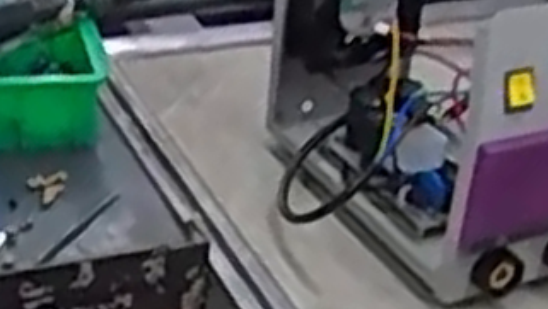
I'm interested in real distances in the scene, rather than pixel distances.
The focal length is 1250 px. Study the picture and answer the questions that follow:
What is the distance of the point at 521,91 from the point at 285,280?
0.24 m

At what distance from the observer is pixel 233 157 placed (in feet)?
3.71

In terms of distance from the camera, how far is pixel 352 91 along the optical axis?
107.9 cm

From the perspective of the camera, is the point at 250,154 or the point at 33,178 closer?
the point at 33,178

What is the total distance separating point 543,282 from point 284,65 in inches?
12.13

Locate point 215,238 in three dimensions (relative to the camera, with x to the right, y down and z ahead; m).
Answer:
(-0.047, 0.067, 1.007)

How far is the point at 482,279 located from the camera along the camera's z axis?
3.159 ft

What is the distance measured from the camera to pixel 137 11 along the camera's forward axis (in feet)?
4.92

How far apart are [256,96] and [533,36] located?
1.256 ft

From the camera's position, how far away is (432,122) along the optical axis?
41.62 inches

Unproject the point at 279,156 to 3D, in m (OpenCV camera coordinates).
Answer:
(0.005, 0.002, 1.139)

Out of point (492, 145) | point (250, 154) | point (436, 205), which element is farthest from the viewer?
point (250, 154)

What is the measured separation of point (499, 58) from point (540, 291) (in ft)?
0.69

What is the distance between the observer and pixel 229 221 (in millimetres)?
1045

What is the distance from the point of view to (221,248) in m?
1.00

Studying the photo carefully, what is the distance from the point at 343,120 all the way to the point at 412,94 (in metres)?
0.07

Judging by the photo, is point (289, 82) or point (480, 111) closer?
point (480, 111)

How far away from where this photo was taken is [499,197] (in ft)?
3.08

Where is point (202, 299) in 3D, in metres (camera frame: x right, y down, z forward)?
(-0.057, 0.116, 0.996)

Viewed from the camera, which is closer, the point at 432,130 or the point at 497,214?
the point at 497,214

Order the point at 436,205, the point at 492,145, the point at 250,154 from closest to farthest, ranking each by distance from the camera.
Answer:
the point at 492,145 → the point at 436,205 → the point at 250,154

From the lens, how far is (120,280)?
3.141 ft

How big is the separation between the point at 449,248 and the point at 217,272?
0.597 ft
